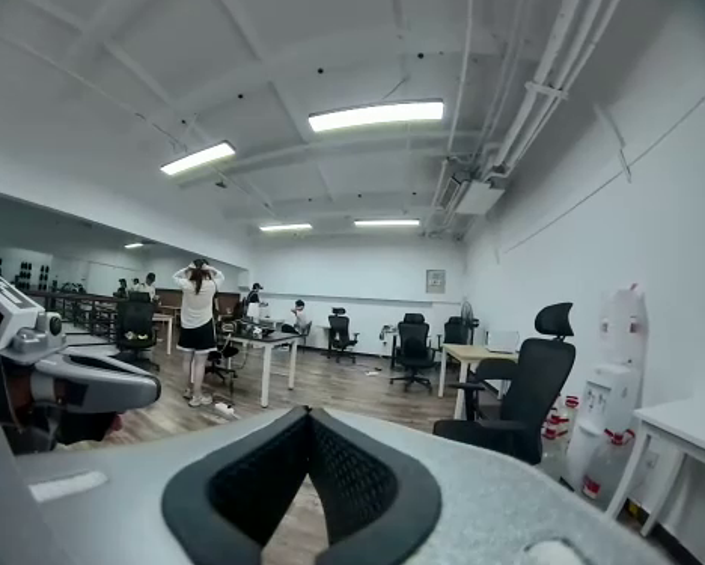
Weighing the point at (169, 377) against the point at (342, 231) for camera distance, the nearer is the point at (169, 377).
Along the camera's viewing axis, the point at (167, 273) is 4.85 meters out.
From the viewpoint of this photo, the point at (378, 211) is 4.35 meters away.
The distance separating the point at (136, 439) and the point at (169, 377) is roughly 1.51 meters.
